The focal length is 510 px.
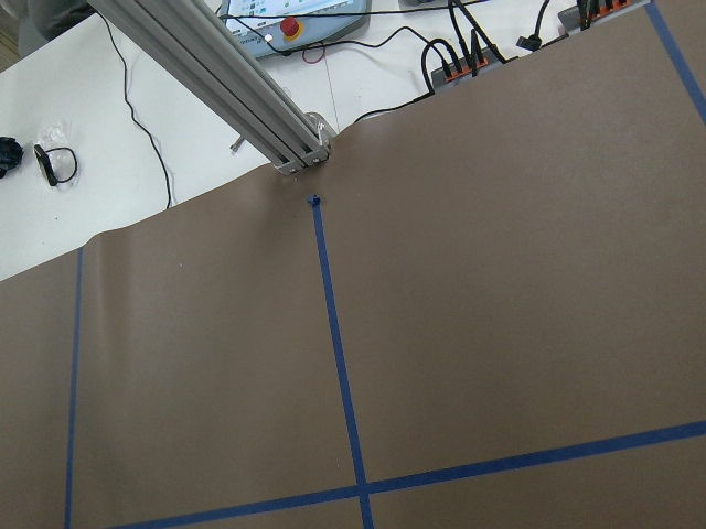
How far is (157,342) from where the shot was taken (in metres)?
0.66

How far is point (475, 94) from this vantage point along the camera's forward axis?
570mm

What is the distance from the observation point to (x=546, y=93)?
1.754 feet

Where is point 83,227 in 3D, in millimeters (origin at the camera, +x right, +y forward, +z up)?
(-509, 956, 66)

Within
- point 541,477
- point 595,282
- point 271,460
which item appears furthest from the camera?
point 271,460

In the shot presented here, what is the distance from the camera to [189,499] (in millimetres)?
566

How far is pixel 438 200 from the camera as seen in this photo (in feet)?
1.80

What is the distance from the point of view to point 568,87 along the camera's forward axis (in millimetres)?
526

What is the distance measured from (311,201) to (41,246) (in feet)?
2.22

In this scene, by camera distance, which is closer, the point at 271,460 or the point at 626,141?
the point at 626,141

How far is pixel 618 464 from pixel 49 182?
1.08 m

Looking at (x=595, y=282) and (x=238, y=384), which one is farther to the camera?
(x=238, y=384)

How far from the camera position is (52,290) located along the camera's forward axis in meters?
0.77

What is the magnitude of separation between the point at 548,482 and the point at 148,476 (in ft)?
1.46

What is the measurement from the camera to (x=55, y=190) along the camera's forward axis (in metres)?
1.03

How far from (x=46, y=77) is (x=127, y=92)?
30.7 centimetres

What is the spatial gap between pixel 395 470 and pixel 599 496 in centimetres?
17.5

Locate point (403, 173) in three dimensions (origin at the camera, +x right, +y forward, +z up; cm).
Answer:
(5.5, 57.7, 10.1)

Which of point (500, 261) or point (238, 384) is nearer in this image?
point (500, 261)

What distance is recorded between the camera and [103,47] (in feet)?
3.67

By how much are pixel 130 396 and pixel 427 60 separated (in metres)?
0.61

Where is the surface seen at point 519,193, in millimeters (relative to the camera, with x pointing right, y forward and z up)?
(166, 514, 70)

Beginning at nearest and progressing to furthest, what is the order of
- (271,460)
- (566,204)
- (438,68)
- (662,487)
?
(662,487), (566,204), (271,460), (438,68)
